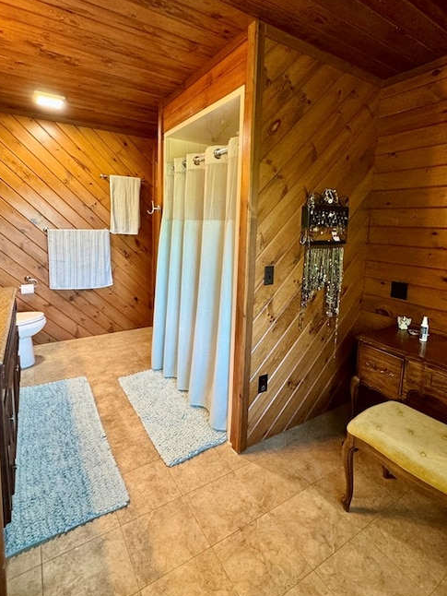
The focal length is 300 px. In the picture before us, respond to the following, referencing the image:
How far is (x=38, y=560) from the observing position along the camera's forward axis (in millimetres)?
1446

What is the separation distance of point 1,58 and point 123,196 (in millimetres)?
1651

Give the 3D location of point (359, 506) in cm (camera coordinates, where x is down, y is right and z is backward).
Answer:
(106, 71, -166)

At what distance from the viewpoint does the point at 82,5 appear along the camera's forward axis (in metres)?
1.40

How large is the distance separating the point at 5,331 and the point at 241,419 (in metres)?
1.41

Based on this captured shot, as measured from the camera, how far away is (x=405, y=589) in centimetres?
131

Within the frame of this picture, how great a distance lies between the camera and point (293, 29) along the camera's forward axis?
4.88ft

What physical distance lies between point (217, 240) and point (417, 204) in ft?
4.55

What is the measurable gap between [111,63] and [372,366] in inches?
105

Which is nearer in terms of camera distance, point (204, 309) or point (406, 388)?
point (406, 388)

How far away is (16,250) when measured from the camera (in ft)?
10.6

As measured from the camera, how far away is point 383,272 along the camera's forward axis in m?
2.18

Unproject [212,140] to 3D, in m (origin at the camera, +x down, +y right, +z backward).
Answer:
(-1.41, -0.09, -2.54)

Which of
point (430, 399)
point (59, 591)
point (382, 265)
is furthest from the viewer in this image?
point (382, 265)

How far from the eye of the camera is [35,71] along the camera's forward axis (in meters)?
2.14

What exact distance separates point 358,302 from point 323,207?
886mm

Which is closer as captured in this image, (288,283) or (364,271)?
(288,283)

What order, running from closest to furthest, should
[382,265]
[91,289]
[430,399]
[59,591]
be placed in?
1. [59,591]
2. [430,399]
3. [382,265]
4. [91,289]

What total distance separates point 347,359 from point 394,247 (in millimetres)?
936

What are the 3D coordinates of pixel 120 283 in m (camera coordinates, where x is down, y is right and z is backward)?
(-0.22, -1.28, -3.87)

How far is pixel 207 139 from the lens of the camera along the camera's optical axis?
2.52 meters

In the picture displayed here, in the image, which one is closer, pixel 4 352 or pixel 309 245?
pixel 4 352

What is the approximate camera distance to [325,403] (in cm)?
241
